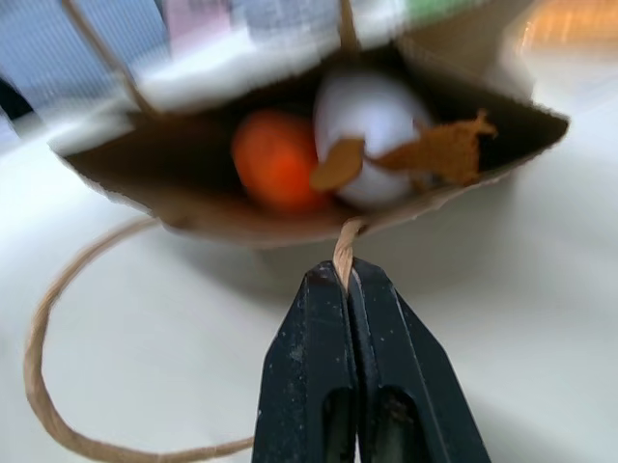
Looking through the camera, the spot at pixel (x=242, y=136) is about 18.9 cm away.
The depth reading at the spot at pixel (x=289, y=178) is 17.8 cm.
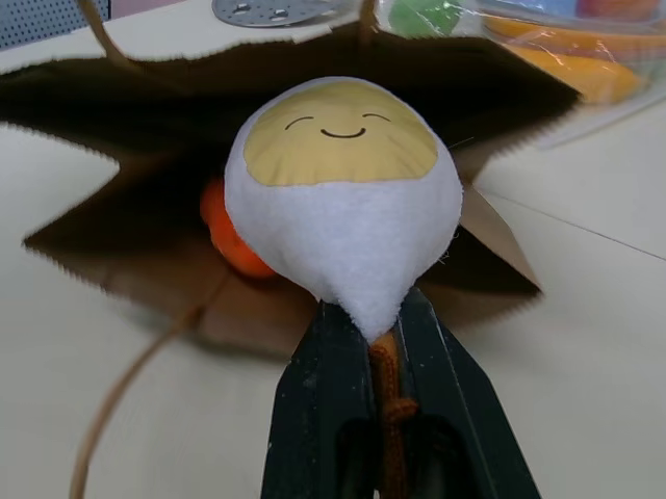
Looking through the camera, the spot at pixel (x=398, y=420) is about 6.2 cm away.
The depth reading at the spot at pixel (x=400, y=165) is 8.9 cm.
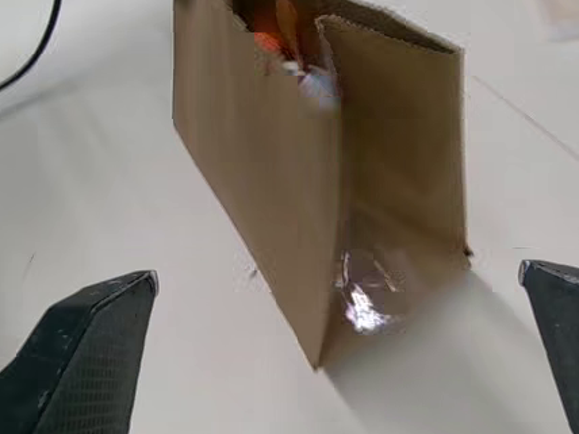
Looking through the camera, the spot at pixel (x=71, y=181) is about 38.1 cm away.
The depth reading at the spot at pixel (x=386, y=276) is 29.6 cm.
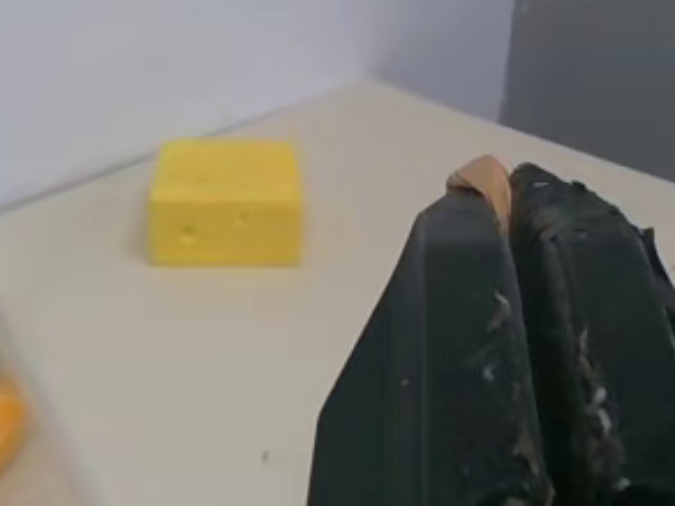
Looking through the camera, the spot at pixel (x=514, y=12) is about 103.7 cm away.
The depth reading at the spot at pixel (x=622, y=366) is 6.4 cm.
